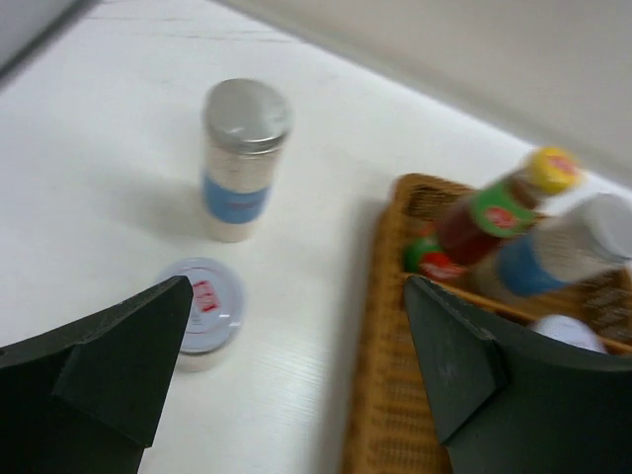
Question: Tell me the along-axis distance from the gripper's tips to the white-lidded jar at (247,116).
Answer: about 0.15 m

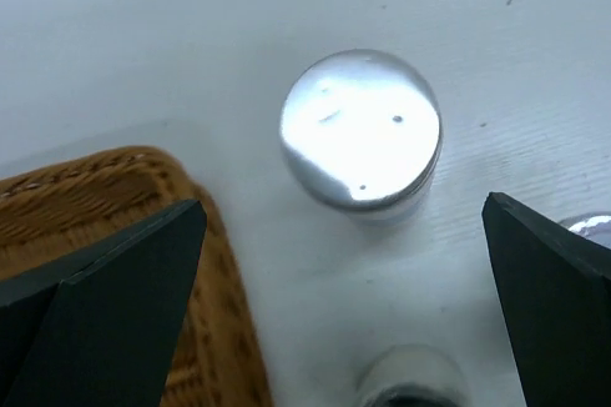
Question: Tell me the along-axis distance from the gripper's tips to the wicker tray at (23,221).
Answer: about 0.08 m

